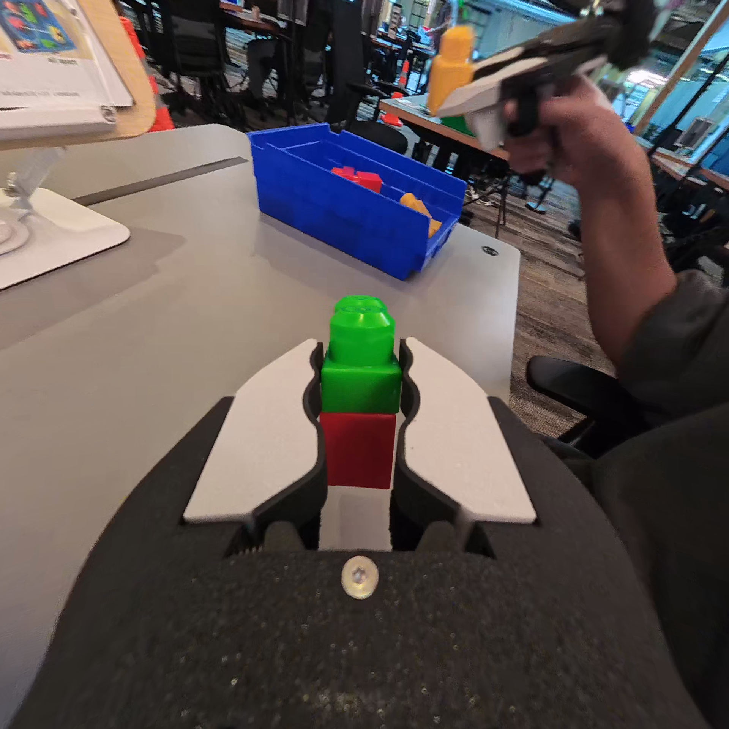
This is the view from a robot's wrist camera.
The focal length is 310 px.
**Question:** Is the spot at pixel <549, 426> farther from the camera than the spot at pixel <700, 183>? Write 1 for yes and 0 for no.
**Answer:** 0

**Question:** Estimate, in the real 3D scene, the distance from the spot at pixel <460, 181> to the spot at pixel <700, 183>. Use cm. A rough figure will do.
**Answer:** 273

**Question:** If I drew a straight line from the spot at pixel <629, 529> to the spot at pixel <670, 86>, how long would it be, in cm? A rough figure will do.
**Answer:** 696

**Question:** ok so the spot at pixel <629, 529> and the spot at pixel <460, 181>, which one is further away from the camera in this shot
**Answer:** spot at pixel <460, 181>

